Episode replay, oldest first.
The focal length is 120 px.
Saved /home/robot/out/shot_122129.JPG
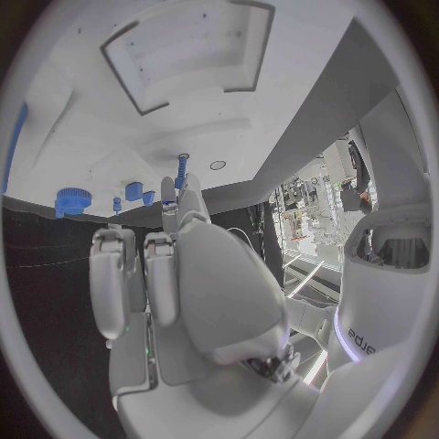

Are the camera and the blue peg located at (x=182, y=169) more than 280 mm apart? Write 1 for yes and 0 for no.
0
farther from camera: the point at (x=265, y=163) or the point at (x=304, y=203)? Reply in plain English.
It's the point at (x=304, y=203).
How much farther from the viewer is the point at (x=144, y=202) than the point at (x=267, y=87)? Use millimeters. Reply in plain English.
The gap is 115 mm.
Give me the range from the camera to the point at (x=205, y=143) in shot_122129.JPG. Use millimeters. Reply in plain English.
Roughly 114 mm from the viewpoint.
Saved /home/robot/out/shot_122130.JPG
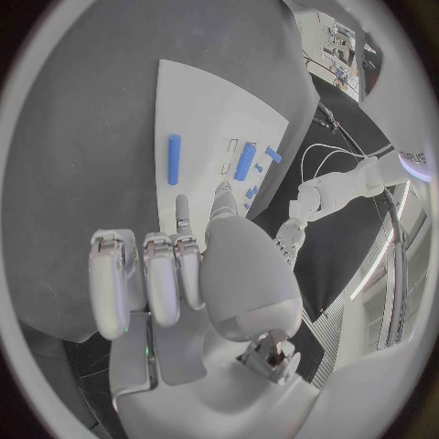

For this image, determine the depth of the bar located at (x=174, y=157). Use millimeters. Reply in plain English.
I'd estimate 128 mm.
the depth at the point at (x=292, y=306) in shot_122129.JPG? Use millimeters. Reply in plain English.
359 mm.
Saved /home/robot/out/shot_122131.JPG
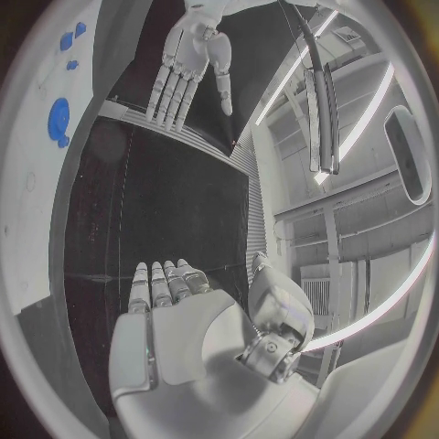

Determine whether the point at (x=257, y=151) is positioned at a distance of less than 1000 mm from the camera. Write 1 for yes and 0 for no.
0
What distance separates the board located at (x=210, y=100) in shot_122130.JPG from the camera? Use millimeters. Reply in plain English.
It's 129 mm away.
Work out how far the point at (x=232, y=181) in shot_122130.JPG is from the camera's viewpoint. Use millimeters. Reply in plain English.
280 mm, roughly.
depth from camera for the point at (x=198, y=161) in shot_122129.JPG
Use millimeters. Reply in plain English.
That's 143 mm.
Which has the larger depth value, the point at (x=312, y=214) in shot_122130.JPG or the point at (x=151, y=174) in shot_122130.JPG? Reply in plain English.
The point at (x=312, y=214) in shot_122130.JPG, it's more distant.
